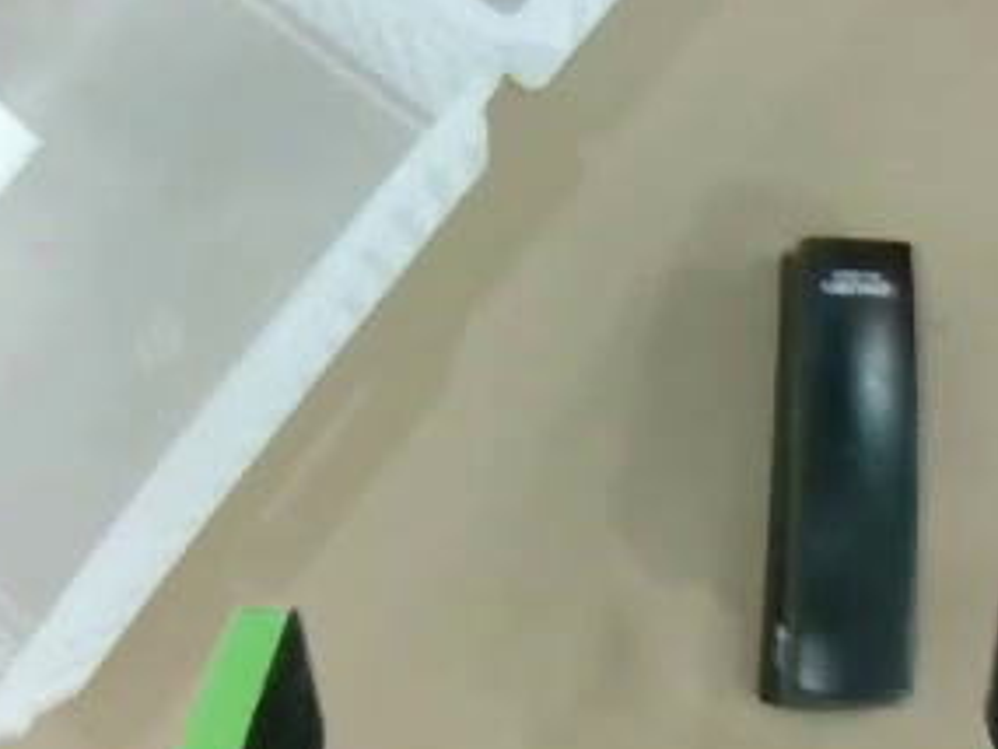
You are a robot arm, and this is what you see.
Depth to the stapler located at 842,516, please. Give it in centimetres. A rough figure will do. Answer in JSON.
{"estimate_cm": 28}

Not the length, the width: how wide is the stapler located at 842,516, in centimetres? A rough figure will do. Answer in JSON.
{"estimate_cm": 3}

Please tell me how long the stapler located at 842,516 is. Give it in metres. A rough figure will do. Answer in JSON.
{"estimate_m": 0.11}

